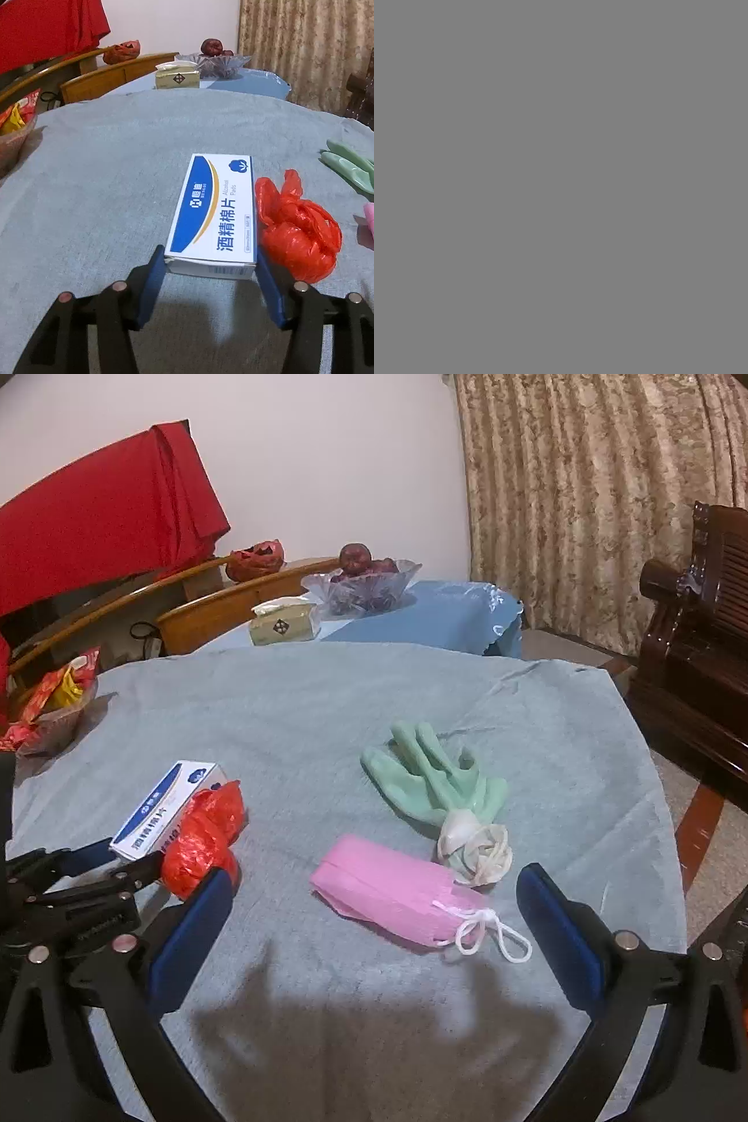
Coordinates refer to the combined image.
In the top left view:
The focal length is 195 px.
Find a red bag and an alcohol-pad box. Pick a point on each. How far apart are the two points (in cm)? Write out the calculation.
Red bag: at (296, 229), depth: about 11.4 cm
Alcohol-pad box: at (217, 210), depth: about 13.1 cm
Offset across the image: about 5.1 cm
Depth offset = 13.1 - 11.4 = 1.7 cm
Distance = sqrt(offset across the image^2 + depth offset^2) = sqrt(5.1^2 + 1.7^2) = 5.4 cm
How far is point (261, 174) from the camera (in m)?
0.203
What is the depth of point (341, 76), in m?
1.284
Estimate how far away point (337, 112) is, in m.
1.548
